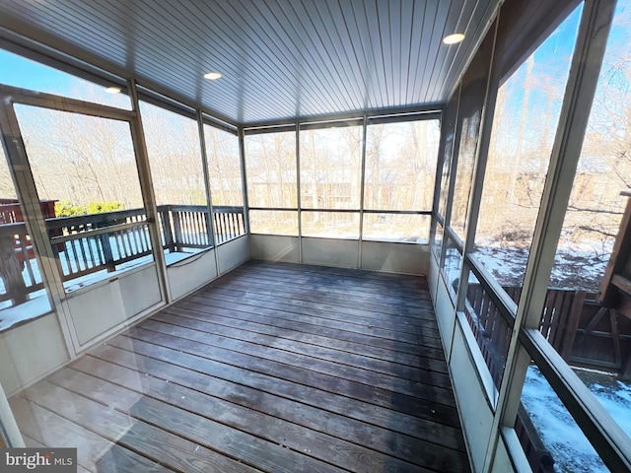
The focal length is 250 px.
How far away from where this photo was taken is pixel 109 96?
7.70 feet

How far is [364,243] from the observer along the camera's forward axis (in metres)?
4.24

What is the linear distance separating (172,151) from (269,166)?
5.47 feet

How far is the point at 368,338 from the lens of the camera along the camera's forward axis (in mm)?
2451

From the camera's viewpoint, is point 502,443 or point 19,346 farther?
point 19,346

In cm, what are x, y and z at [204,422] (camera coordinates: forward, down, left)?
(162, 122, 73)

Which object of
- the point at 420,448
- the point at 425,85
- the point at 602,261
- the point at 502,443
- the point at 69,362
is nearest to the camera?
the point at 602,261

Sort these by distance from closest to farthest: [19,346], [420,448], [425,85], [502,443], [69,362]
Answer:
[502,443] < [420,448] < [19,346] < [69,362] < [425,85]

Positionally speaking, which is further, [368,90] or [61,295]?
[368,90]

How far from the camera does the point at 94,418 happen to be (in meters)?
1.63

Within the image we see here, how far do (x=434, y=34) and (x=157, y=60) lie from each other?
7.40 feet

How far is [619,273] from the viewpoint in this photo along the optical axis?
0.60m

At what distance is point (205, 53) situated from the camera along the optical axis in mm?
2012

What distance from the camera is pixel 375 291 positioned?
11.4ft

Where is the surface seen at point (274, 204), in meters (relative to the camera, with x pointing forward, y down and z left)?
(4.61, -0.60, 0.76)

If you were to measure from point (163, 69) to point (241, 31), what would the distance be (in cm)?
111

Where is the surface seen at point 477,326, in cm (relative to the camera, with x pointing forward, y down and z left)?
(165, 60, -108)

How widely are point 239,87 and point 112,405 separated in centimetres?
306

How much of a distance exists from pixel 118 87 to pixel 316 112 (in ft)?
7.92

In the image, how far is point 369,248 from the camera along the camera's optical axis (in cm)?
422

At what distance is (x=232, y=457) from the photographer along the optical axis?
1417 millimetres

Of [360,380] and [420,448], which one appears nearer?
[420,448]

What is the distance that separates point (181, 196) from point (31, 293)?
179cm
